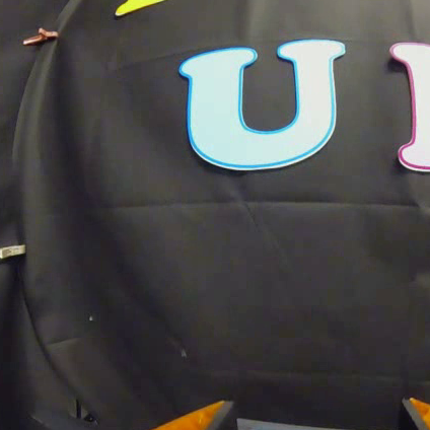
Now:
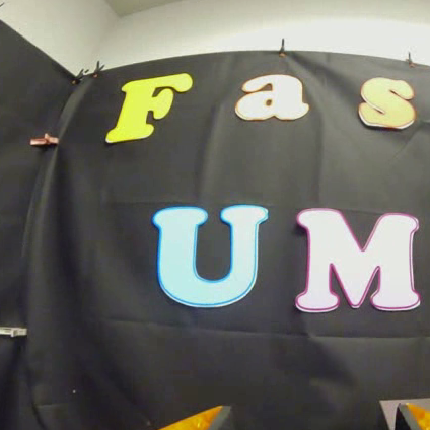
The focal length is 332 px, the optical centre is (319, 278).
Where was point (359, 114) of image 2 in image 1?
out of view
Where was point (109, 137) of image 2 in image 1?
[119, 10]
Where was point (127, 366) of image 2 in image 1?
[151, 272]
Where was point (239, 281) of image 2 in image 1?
[311, 129]
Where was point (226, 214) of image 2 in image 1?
[285, 50]
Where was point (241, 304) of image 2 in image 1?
[316, 161]
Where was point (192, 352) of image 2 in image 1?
[243, 241]
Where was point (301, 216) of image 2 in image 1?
[396, 49]
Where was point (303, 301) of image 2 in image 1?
[409, 155]
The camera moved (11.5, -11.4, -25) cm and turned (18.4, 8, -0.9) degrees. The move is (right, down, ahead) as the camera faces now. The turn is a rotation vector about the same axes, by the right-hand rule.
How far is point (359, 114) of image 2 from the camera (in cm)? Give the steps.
Match in image 1: out of view, so can't triangulate
Depth by eye ≈ 90.0 cm
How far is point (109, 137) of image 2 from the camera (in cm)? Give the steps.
Match in image 1: (119, 10)
Lens distortion: too large to triangulate
Depth by eye ≈ 82.7 cm
